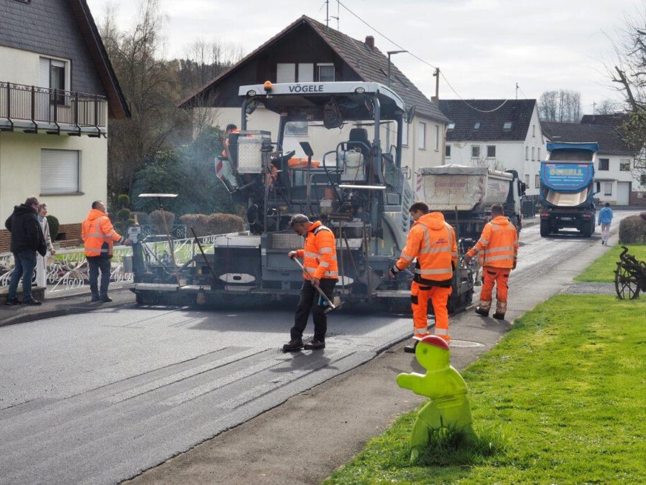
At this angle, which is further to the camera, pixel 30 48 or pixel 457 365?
pixel 30 48

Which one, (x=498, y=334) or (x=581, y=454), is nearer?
(x=581, y=454)

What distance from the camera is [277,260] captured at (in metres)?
13.4

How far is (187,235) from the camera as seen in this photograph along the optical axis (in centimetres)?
2837

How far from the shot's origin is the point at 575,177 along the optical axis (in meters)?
38.5

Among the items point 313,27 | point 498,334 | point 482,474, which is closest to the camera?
point 482,474

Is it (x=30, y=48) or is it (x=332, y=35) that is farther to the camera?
(x=332, y=35)

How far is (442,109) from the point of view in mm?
79199

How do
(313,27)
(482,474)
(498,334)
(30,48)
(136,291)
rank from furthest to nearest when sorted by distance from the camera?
1. (313,27)
2. (30,48)
3. (136,291)
4. (498,334)
5. (482,474)

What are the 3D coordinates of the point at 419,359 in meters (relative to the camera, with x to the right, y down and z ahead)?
(0.63, 0.76, 5.99)

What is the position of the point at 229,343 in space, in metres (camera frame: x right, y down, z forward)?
(-1.10, 1.20, 10.88)

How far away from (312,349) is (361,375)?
1553 millimetres

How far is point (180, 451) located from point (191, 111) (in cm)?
3796

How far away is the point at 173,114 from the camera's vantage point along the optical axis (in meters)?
46.3

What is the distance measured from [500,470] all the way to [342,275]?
7.64m

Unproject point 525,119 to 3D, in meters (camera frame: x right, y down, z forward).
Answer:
(16.36, -9.96, 74.27)

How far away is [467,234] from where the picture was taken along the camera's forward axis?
28787 mm

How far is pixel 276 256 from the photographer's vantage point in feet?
43.9

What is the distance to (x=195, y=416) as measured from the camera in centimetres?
736

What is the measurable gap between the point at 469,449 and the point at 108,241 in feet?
35.0

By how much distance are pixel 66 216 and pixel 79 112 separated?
320 centimetres

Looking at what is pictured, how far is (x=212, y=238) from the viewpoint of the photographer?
23.8m

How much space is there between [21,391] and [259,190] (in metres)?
6.56
